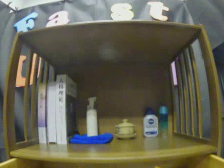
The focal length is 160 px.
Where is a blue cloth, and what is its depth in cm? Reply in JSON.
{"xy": [91, 139], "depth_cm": 53.3}
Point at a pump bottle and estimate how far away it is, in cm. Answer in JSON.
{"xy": [92, 116], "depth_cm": 63.6}
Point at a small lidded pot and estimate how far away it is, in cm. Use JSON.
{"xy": [125, 128], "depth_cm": 60.4}
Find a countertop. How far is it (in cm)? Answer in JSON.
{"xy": [117, 151], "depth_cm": 40.7}
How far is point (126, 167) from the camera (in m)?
0.47
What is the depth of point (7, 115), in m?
0.33
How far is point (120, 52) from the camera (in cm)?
56.8
